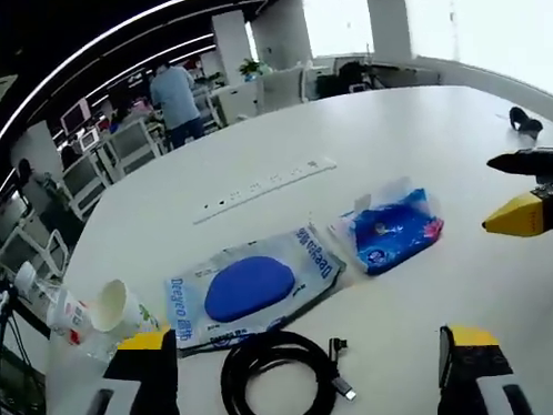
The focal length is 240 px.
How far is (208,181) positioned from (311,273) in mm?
376

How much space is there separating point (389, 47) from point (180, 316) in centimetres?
314.0

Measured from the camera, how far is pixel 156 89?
194.7 centimetres

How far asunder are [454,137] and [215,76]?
5.63 metres

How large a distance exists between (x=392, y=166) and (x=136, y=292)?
0.51 metres

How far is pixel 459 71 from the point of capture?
145.4 centimetres

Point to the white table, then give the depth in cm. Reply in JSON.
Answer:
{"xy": [444, 137], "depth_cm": 48.3}

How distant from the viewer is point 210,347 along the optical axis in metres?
0.21

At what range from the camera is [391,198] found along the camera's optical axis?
0.28 meters

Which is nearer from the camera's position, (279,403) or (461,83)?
(279,403)

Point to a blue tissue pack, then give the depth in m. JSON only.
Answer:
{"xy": [394, 229], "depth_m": 0.271}

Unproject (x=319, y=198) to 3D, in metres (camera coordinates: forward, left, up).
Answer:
(0.382, -0.070, 0.016)

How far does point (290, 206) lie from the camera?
38.2 centimetres

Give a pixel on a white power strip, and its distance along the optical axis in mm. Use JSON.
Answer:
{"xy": [267, 189], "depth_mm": 445}

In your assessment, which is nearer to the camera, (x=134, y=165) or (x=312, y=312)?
(x=312, y=312)

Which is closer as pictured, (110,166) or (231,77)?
(110,166)

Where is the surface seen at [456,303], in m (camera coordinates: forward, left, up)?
(0.180, -0.190, -0.098)

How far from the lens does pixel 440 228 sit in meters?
0.25

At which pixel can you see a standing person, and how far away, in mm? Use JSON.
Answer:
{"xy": [176, 98], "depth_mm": 2058}

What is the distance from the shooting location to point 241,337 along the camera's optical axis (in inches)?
8.47

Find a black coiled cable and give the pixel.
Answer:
(278, 383)

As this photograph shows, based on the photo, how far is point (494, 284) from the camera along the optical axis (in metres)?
0.17
